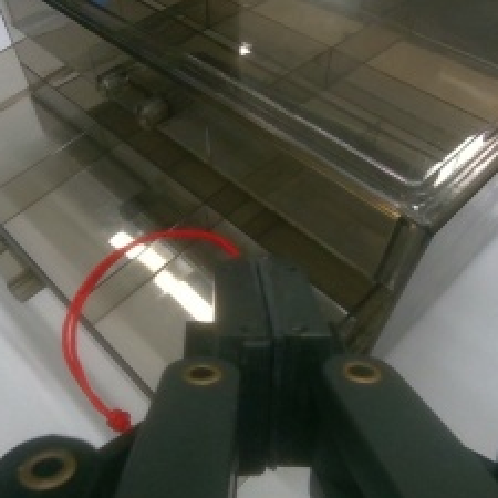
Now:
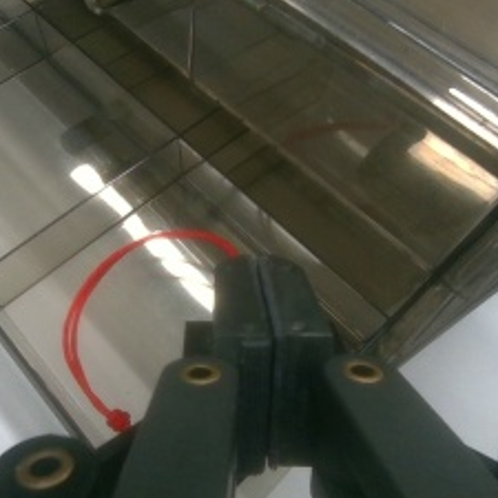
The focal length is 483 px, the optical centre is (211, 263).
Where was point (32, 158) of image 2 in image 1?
[97, 227]
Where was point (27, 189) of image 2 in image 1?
[95, 250]
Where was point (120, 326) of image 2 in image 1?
[169, 347]
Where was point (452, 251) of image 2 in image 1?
[376, 261]
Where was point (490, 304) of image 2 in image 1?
[463, 316]
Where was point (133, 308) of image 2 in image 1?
[179, 333]
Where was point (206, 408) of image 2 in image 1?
on the gripper
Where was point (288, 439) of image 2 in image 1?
on the gripper
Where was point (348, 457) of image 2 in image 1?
on the gripper
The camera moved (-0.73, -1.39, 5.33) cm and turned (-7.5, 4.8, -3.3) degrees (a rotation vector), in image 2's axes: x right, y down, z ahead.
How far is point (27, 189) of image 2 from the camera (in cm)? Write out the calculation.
Match in image 1: (95, 250)
Lens distortion: small
Corrected for the turn = (95, 250) rotated by (7.5, -4.8, 3.3) degrees = (52, 177)
Parallax in x = 52 - 27 = 25 px
Pixels from centre = 52 - 211 = -159 px
Depth = (focal length · move right - pixels from centre · move ahead) / parallax = (483 · (-0.73) - (-159) · 5.33) / 25 = (-352.59 - (-847.47)) / 25 = 494.88 / 25 = 19.8 cm
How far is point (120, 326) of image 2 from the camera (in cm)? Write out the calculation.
Match in image 1: (169, 347)
Lens distortion: small
Corrected for the turn = (169, 347) rotated by (7.5, -4.8, 3.3) degrees = (126, 280)
Parallax in y = 280 - 326 = -46 px
Pixels from centre = 280 - 263 = 17 px
Depth = (focal length · move down - pixels from centre · move ahead) / parallax = (483 · (-1.39) - 17 · 5.33) / (-46) = (-671.37 - 90.61) / (-46) = -761.98 / (-46) = 16.6 cm
